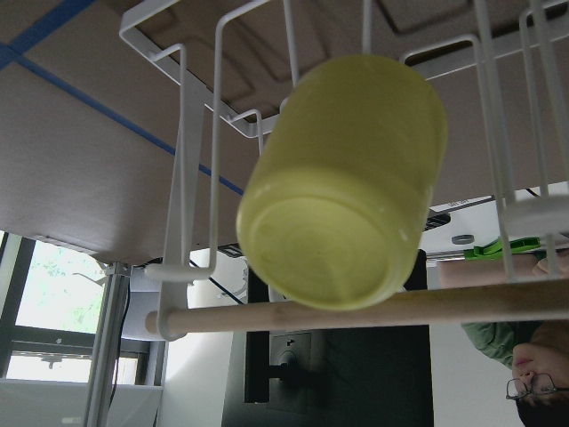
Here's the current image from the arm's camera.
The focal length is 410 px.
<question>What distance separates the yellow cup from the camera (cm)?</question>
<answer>In camera coordinates, the yellow cup has a depth of 10.3 centimeters.</answer>
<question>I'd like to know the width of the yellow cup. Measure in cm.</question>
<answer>The yellow cup measures 5.0 centimeters across.</answer>
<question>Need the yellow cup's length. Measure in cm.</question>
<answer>A ruler laid along the yellow cup would read about 7.9 centimeters.</answer>
